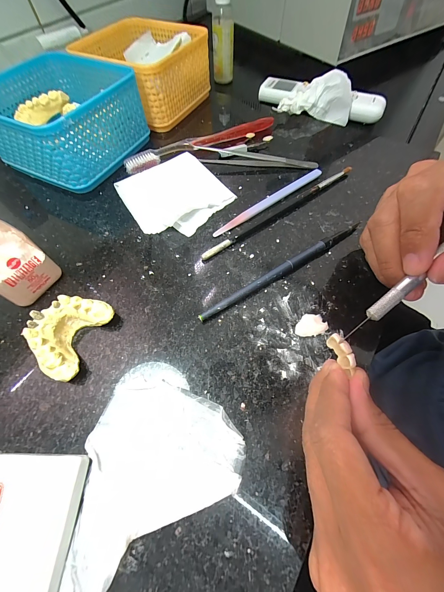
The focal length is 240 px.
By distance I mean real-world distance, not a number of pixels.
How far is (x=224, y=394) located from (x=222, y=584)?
8.3 cm

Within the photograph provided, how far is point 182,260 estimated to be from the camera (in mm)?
205

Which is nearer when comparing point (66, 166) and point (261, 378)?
point (261, 378)

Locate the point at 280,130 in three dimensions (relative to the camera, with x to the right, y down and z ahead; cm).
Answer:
(7.8, -22.2, 31.8)

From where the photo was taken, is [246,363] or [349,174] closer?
[246,363]

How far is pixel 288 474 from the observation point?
0.433 ft

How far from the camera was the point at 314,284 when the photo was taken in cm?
19.0

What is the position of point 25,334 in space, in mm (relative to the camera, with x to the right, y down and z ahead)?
(-121, 24, 147)

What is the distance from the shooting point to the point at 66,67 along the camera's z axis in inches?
10.76

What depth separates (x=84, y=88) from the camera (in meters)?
0.287

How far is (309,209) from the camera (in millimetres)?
230

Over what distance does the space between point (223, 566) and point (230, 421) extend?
0.062 m

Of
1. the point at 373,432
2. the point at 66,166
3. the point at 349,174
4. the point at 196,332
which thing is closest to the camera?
the point at 373,432

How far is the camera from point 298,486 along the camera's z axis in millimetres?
130

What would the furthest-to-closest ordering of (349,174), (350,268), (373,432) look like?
(349,174)
(350,268)
(373,432)

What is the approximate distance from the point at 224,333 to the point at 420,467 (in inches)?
4.72

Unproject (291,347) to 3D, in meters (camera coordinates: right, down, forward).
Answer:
(0.049, 0.036, 0.167)

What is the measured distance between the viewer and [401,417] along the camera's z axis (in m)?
0.275

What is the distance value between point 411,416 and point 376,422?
21.3cm

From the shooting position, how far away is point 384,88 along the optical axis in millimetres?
485

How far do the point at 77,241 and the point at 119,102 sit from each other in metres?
0.147

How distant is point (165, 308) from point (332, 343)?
0.386 ft

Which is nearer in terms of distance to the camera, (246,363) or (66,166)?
(246,363)
